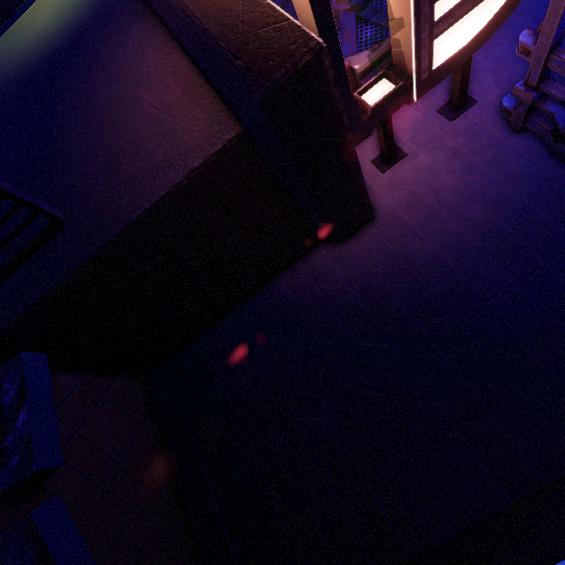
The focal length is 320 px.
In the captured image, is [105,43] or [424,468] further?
[105,43]

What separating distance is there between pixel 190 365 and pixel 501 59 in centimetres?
832

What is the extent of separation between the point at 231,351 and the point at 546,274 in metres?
5.29

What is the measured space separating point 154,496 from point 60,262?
160 inches

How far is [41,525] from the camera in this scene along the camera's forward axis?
122 inches

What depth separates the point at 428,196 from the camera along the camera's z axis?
560 cm

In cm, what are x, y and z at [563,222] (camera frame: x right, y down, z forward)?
(419, -89, 467)

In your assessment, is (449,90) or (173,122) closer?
(173,122)

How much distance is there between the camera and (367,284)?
555 cm

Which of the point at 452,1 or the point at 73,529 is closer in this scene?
the point at 73,529

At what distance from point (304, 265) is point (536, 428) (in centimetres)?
419

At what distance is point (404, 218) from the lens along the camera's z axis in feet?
18.6

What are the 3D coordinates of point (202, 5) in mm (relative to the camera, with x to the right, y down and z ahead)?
(-975, -3418, 3976)

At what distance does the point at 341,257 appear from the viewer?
232 inches

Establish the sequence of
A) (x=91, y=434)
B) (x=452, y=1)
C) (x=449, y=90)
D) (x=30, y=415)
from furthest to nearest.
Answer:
1. (x=449, y=90)
2. (x=91, y=434)
3. (x=452, y=1)
4. (x=30, y=415)

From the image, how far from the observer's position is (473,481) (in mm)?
4160

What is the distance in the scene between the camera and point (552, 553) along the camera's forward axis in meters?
3.99

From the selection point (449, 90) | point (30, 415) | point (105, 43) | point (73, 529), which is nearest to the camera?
point (73, 529)

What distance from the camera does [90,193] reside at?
435 centimetres

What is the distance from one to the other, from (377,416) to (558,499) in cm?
244

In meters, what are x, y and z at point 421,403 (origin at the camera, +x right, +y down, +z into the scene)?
(2.06, 1.79, 4.68)

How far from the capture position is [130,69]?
4.98 meters

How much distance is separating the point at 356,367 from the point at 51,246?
477 cm
